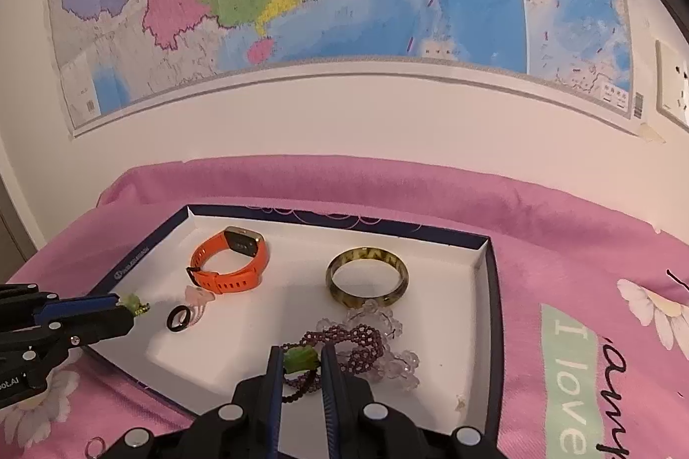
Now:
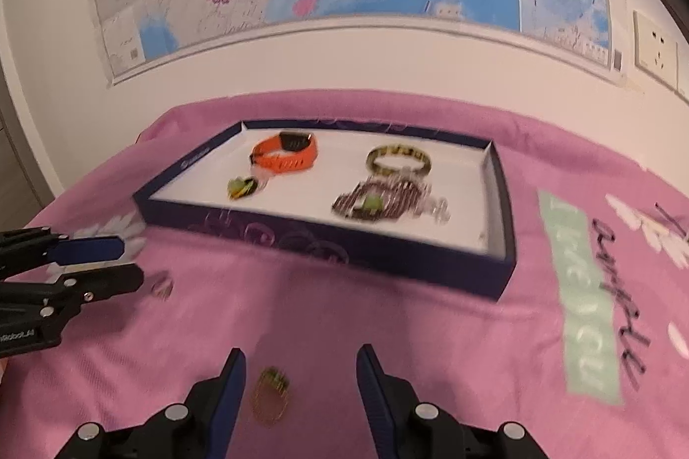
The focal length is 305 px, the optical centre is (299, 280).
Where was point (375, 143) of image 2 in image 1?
[340, 245]
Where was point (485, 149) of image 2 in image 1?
[479, 249]
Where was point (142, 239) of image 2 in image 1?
[77, 375]
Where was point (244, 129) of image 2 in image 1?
[191, 215]
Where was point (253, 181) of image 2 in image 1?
[186, 310]
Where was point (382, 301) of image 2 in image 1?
out of view
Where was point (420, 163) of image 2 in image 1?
[394, 280]
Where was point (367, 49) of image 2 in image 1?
[335, 104]
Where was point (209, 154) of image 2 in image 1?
[149, 254]
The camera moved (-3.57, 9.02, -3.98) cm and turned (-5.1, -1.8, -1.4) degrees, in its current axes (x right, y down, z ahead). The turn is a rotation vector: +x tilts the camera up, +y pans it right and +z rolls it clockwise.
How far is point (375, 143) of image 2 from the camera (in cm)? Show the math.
In image 1: (340, 245)
Lens distortion: too large to triangulate
Depth by eye ≈ 29.0 cm
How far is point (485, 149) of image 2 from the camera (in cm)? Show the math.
In image 1: (479, 249)
Lens distortion: too large to triangulate
Depth by eye ≈ 24.2 cm
